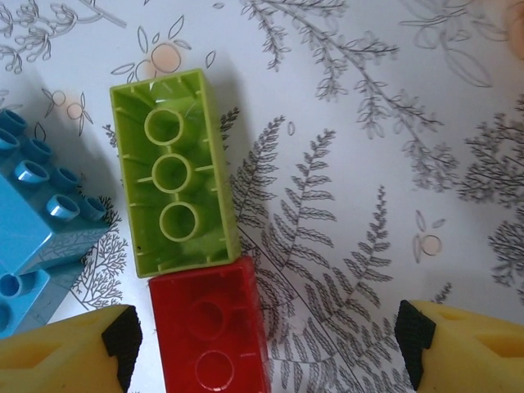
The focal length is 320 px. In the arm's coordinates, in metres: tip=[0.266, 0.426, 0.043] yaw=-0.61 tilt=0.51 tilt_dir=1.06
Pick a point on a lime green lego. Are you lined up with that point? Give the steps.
Lime green lego: at (182, 224)
Where the gripper would land: (272, 295)
Gap right in the image ~ -0.030 m
Gap up in the image ~ 0.027 m
Image right, in the arm's axes = (cos(yaw), sin(yaw)) = (cos(-0.61), sin(-0.61)) = (0.820, -0.573)
Image up, in the arm's axes = (-sin(yaw), cos(yaw)) = (0.573, 0.820)
Move = gap right * image right + gap up * image up = -0.030 * (0.820, -0.573) + 0.027 * (0.573, 0.820) = (-0.009, 0.039) m
Target = tip + move = (0.266, 0.426) + (-0.009, 0.039) = (0.257, 0.465) m
Length of the move = sqrt((-0.009)**2 + 0.039**2) = 0.040 m
Lined up (within 0.02 m)? 0.040 >= 0.02, so no
